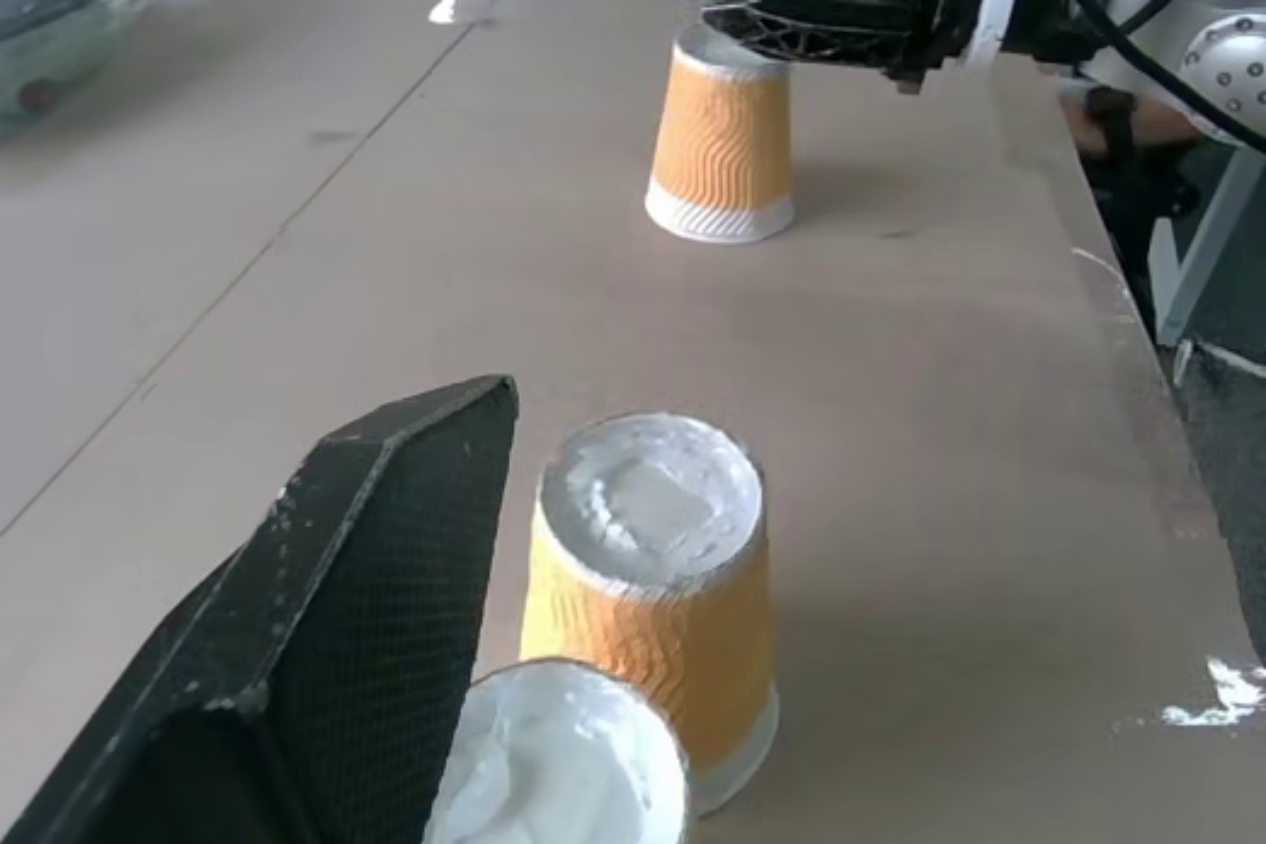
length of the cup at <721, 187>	8.6 cm
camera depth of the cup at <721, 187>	42.2 cm
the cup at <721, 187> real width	5.8 cm
